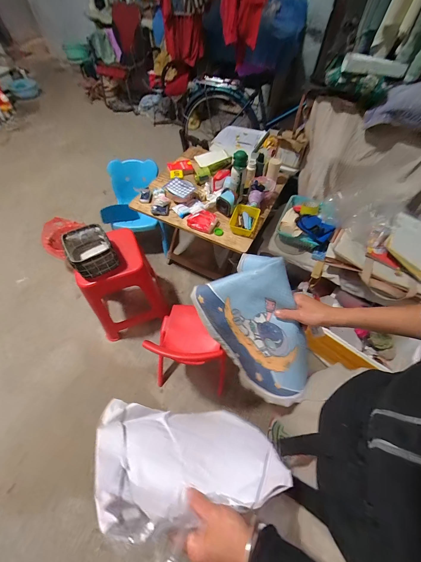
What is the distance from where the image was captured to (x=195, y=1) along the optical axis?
5.236 ft

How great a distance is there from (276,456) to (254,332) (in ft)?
0.815

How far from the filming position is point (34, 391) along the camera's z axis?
1135 mm

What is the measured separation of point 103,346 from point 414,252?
5.048 feet

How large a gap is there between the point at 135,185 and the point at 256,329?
130.7cm

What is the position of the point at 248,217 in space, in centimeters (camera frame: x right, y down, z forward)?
(17.6, -29.9, 108.5)

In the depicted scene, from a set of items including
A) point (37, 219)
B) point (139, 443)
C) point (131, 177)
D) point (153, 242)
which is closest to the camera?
point (139, 443)

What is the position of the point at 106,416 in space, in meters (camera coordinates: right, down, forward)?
(-0.203, 0.264, 0.453)

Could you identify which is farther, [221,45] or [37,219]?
[37,219]

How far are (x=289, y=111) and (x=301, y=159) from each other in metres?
0.605

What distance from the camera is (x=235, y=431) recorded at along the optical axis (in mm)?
484

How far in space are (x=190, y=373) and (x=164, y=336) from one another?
26.7 cm

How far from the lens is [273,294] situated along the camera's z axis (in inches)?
19.21

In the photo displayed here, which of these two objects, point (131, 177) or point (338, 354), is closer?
point (338, 354)

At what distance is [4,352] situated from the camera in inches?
48.14

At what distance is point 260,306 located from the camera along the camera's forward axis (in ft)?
1.720

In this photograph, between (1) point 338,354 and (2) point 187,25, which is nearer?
(1) point 338,354

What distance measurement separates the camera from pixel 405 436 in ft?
0.743

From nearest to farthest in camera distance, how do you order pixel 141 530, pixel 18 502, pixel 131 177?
pixel 141 530, pixel 18 502, pixel 131 177

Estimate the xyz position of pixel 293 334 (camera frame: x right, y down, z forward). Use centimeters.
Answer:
(17.8, 11.5, 49.6)

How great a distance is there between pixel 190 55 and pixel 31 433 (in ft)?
9.038

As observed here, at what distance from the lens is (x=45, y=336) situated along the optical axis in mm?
1288

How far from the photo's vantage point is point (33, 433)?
3.385 ft
